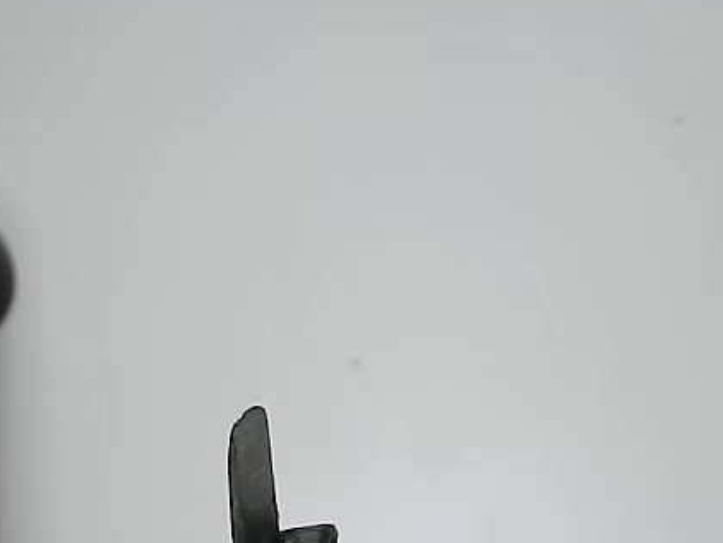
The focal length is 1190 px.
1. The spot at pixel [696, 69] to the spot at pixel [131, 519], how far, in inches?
Approx. 8.4 inches.
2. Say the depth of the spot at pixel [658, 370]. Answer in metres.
Approx. 0.303 metres.
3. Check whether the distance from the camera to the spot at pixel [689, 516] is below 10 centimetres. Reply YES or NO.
NO.
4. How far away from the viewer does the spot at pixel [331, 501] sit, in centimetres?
Approx. 29.4 centimetres.
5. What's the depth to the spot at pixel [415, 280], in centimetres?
Approx. 32.2 centimetres.
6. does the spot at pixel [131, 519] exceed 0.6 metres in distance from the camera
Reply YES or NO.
NO.
